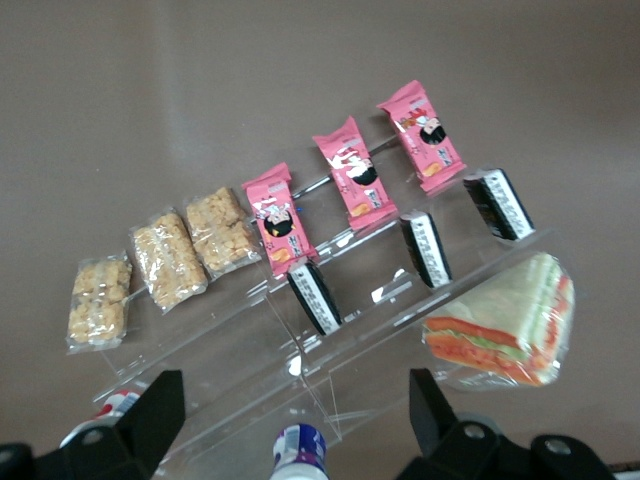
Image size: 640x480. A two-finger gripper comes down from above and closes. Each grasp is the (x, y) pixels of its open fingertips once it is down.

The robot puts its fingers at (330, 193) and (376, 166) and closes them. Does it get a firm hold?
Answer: Yes

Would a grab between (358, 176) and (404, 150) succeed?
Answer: No

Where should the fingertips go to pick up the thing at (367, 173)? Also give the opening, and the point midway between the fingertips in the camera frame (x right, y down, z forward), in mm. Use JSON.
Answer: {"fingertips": [[328, 190], [377, 165]], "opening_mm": 69, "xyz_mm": [35, -77, 477]}

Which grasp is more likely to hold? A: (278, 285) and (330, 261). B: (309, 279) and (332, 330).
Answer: A

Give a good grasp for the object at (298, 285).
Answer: [[292, 304], [337, 282]]

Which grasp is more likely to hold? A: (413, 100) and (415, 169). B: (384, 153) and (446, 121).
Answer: B

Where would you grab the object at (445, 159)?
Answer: [[388, 154], [445, 126]]

